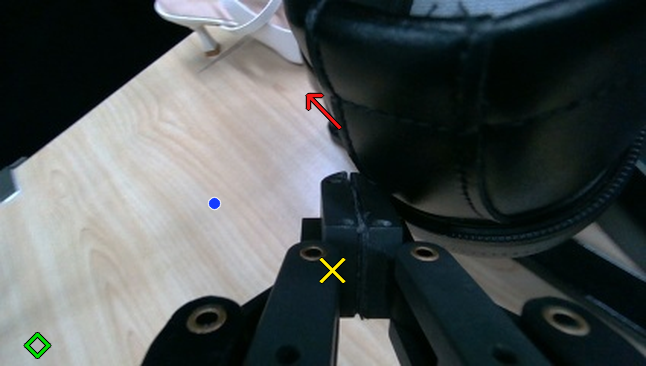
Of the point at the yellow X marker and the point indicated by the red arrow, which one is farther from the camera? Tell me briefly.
The point indicated by the red arrow.

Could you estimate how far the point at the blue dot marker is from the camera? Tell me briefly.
Looks like 28.0 centimeters.

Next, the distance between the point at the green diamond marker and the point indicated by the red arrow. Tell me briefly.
My estimate is 30.2 centimeters.

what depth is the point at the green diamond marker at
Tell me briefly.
I'd say 25.8 centimeters.

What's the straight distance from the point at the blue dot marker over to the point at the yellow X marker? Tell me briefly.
Around 23.3 centimeters.

